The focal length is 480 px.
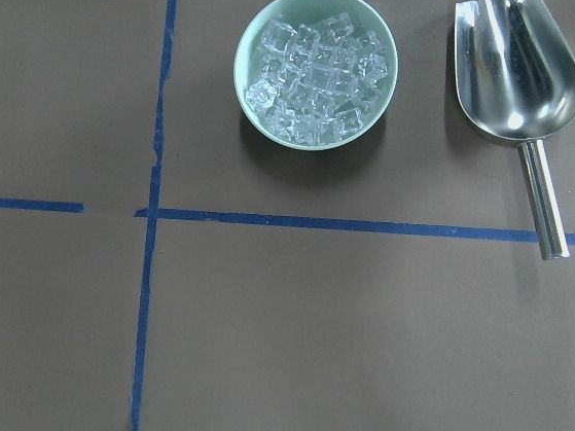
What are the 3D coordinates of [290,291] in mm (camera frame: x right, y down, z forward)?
(3, 71, 442)

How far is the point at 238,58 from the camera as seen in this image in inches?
15.76

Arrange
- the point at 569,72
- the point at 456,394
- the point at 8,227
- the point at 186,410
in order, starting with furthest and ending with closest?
the point at 8,227 > the point at 186,410 > the point at 456,394 > the point at 569,72

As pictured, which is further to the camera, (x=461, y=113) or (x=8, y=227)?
(x=8, y=227)

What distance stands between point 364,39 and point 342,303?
0.23 metres

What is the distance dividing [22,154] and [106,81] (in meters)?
0.11

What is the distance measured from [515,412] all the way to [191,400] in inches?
11.48

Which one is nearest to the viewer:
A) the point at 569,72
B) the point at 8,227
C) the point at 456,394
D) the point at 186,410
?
the point at 569,72

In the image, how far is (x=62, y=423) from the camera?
1.536ft

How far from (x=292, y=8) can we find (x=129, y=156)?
0.21m

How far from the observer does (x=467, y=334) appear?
0.42 meters

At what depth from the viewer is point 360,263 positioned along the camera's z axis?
43.4cm

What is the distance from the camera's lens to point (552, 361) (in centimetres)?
40.6

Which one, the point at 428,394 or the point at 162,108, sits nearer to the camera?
the point at 428,394

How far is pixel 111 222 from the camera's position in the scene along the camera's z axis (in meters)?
0.47

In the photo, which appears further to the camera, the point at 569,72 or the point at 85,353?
the point at 85,353

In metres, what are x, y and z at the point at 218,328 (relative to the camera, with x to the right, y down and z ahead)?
(-0.065, 0.107, 0.450)

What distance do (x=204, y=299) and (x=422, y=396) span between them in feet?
0.71

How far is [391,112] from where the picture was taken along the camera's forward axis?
0.44 m

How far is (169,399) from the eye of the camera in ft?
1.49

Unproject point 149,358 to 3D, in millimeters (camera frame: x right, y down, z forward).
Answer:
(-132, 137, 458)

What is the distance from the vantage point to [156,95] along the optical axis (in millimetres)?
471

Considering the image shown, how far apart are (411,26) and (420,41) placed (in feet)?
0.06
